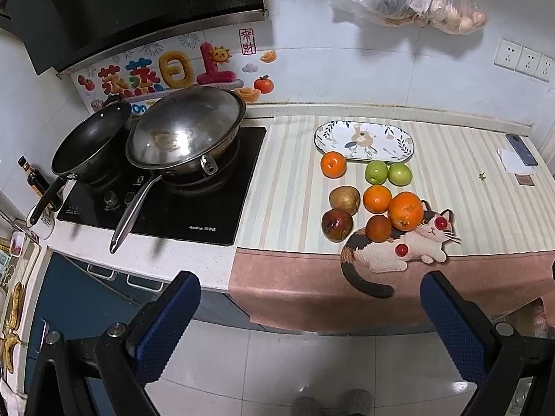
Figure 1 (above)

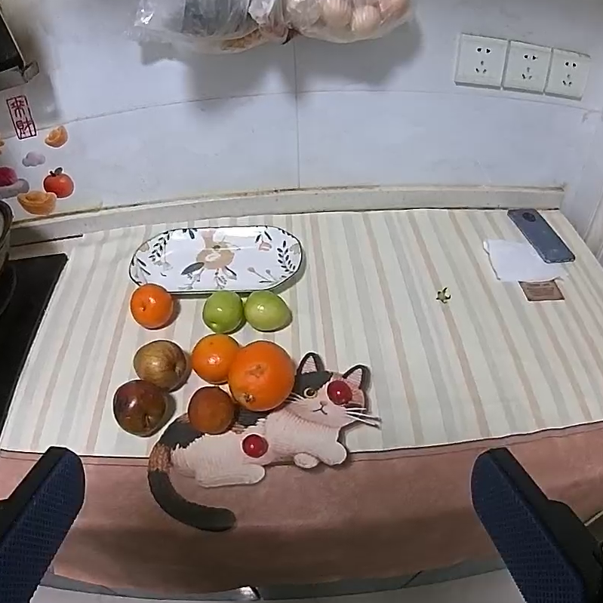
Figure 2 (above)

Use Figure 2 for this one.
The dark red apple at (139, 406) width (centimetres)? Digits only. 6.2
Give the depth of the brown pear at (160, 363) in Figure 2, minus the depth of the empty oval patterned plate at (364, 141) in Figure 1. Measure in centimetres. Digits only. -16.8
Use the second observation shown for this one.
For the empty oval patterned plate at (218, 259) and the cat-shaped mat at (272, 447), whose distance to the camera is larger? empty oval patterned plate
